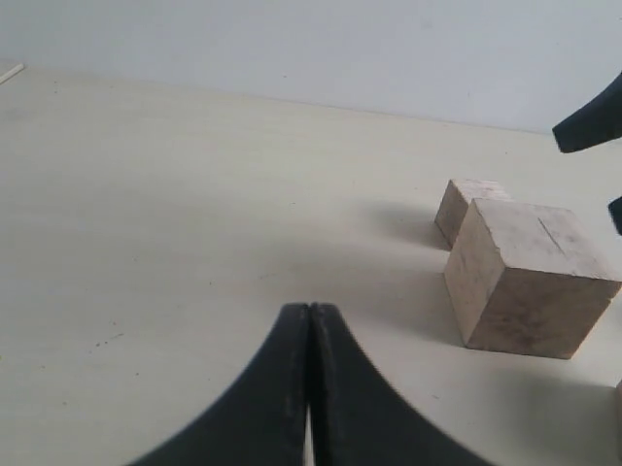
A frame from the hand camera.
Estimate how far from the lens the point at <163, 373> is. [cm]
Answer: 29.9 cm
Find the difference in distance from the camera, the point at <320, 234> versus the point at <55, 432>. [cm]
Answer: 16.2 cm
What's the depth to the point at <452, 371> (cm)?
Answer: 31.8 cm
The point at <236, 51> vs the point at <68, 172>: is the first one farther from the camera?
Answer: Yes
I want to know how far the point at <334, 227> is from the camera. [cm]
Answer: 43.9 cm
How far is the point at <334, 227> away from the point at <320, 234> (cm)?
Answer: 1.8 cm
